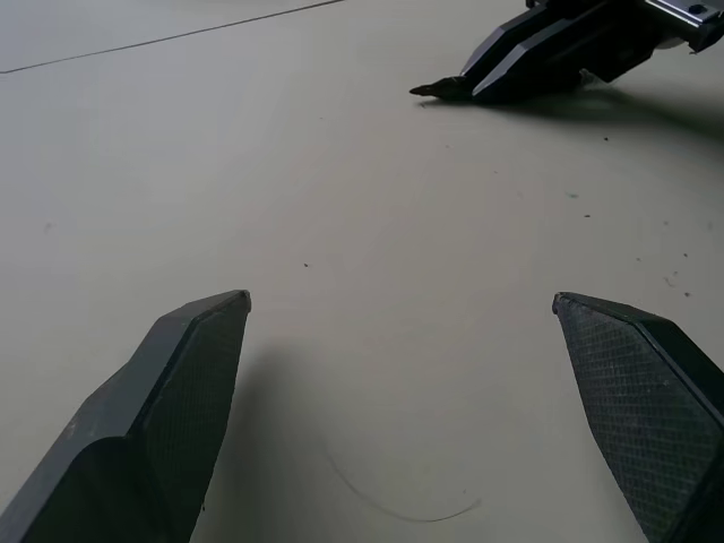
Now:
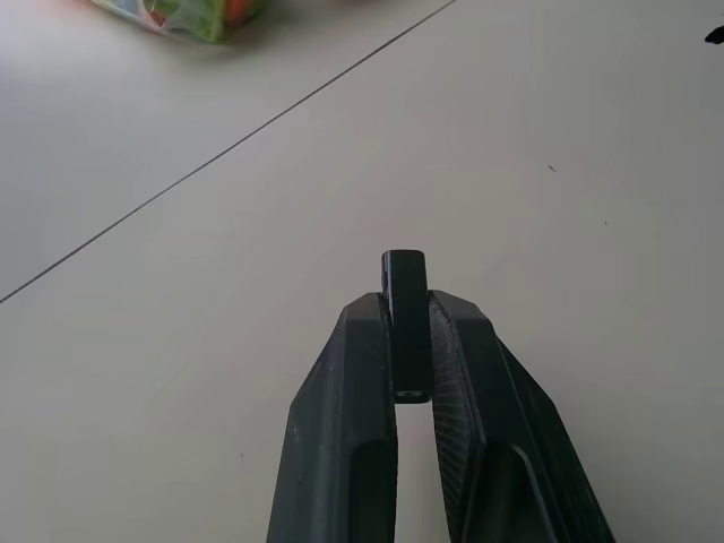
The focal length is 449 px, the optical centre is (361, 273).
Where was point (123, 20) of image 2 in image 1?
out of view
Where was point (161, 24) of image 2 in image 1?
out of view
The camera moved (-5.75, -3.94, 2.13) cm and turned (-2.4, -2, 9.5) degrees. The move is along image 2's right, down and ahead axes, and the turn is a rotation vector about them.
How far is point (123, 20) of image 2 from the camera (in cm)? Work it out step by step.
Same point in image 1: out of view, so can't triangulate
Estimated depth ≈ 29.0 cm
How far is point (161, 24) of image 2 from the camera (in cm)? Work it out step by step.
Same point in image 1: out of view, so can't triangulate
Estimated depth ≈ 25.9 cm
